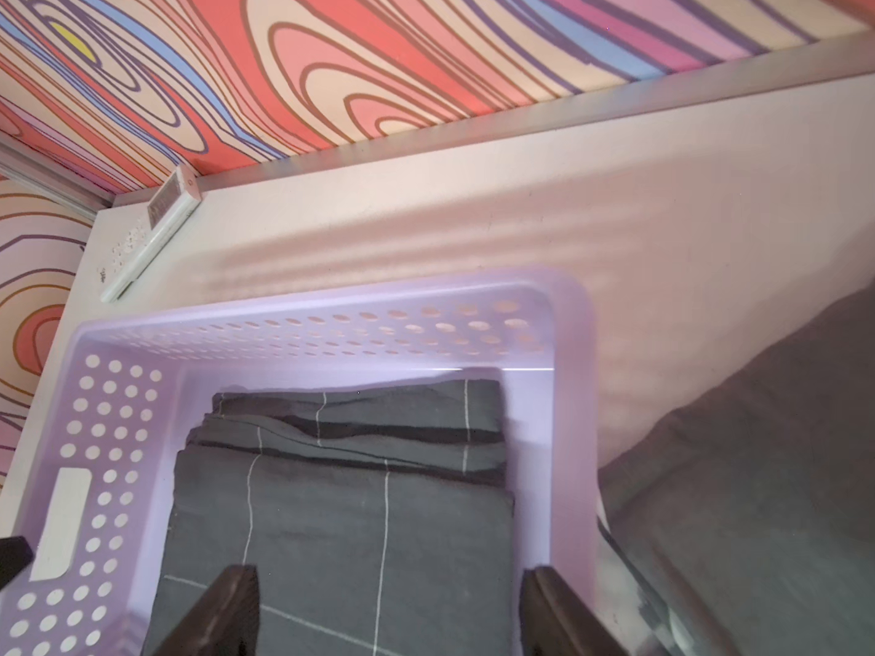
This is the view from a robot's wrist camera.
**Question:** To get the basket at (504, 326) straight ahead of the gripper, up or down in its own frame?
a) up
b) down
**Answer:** a)

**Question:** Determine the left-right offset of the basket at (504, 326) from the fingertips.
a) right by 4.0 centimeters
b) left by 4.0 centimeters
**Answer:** a)

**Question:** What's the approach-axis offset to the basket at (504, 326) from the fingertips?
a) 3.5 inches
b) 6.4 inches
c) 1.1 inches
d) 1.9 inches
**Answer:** a)

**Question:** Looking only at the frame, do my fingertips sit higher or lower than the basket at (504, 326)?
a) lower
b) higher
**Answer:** a)

